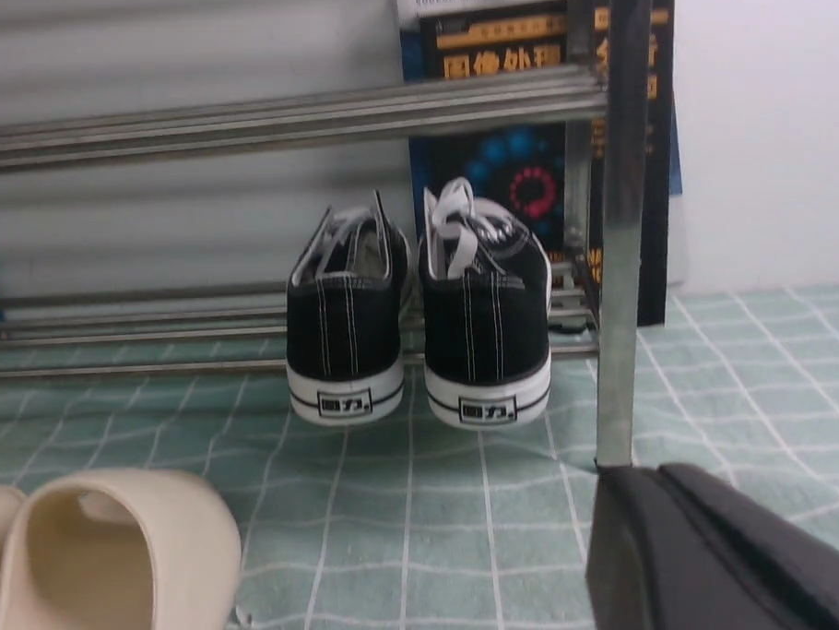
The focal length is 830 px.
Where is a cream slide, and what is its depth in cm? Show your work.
Location: (120, 572)
Edges: (4, 560), (239, 560)
Size in the image = 239 − 4 = 235 px
Physical size ≈ 12.3 cm
Depth = focal length × physical size ÷ size in the image = 830 × 12.3 ÷ 235 = 43.4 cm
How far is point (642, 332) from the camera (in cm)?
70.3
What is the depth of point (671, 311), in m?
0.735
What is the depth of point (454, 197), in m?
0.546
